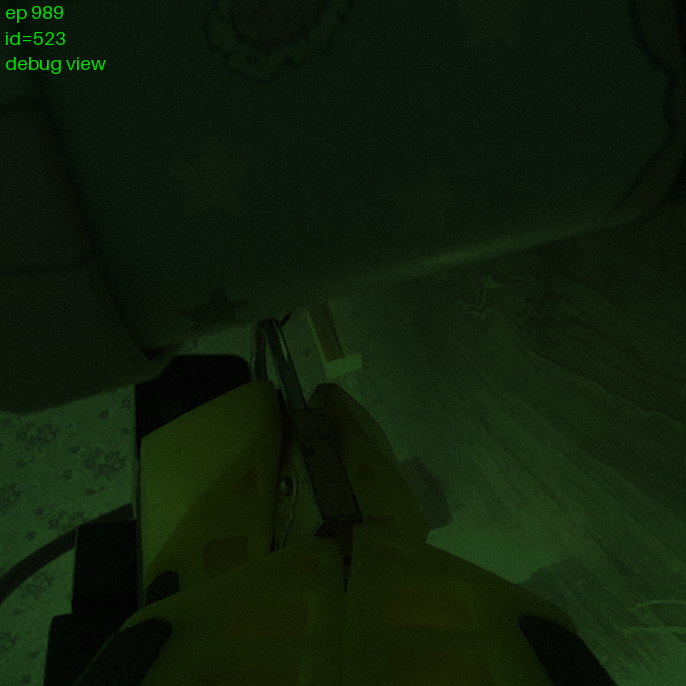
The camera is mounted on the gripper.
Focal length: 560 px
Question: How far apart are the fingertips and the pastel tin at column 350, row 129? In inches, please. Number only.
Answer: 2.7

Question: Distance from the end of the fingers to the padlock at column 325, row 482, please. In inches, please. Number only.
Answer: 0.5

